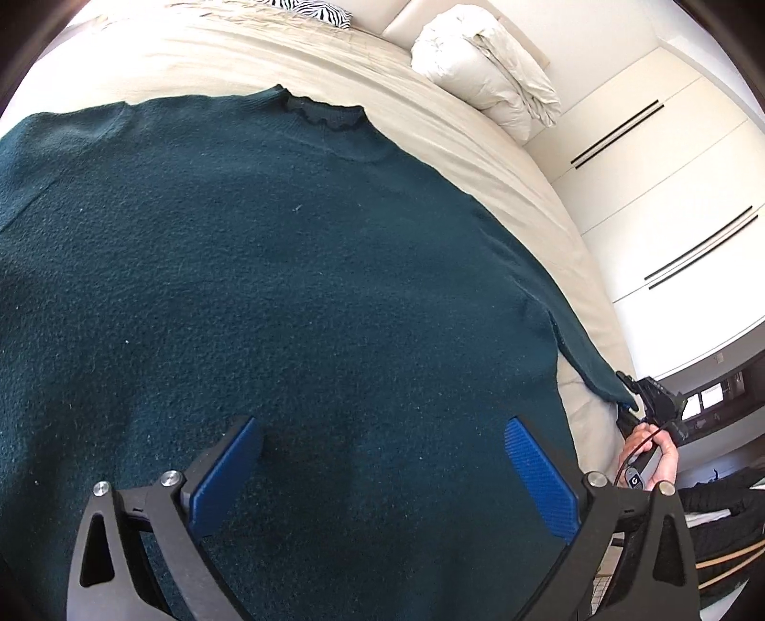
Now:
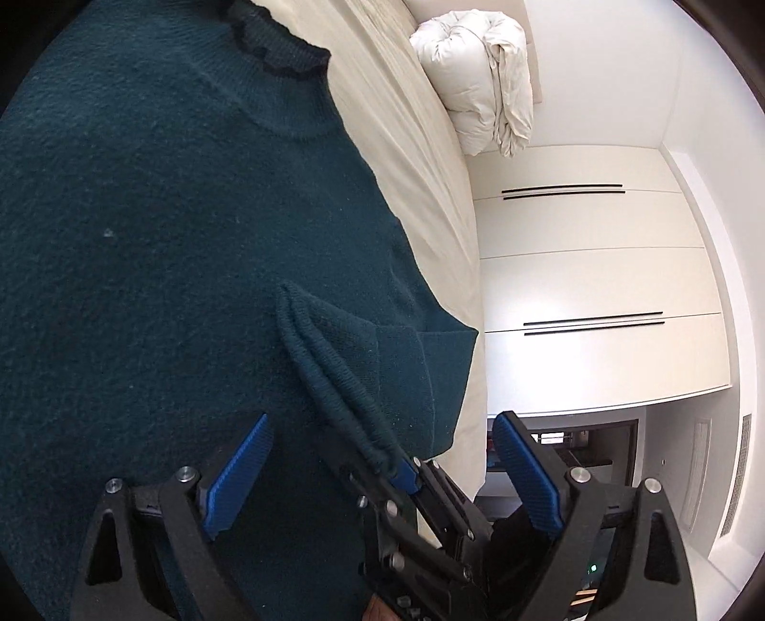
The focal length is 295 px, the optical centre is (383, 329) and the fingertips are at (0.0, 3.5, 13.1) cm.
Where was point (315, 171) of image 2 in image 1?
[394, 176]
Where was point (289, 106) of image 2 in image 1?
[357, 145]
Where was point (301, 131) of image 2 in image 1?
[372, 156]
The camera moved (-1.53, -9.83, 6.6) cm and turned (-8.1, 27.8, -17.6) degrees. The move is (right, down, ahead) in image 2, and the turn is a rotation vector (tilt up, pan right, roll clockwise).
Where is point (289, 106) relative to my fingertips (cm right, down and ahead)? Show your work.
Same point in image 1: (357, 145)
Lens distortion: too large to triangulate
Depth by eye ≈ 13.7 cm
Right of the camera ≈ -5.8 cm
Down from the camera ≈ -14.0 cm
Offset = (right, down, depth) − fingertips = (-5.8, -14.0, 13.7) − (0.0, 3.5, 13.1) = (-5.8, -17.5, 0.6) cm
Is that point where the fingertips would close? no
